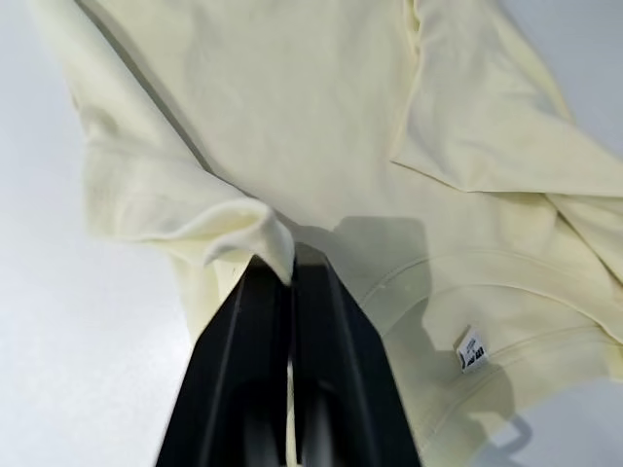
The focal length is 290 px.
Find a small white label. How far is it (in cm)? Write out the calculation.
Location: (470, 350)
Opposite edges: (457, 353), (483, 345)
Apparent size = sqrt((483 - 457)**2 + (353 - 345)**2) = 27 px
Real size ~ 1.4 cm
Distance from the camera = focal length * real size / apparent size = 290 * 1.4 / 27 = 15.0 cm
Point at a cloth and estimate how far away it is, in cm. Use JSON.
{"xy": [403, 133], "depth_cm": 16.2}
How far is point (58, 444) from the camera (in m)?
0.13
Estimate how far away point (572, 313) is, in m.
0.15
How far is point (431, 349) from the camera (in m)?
0.14
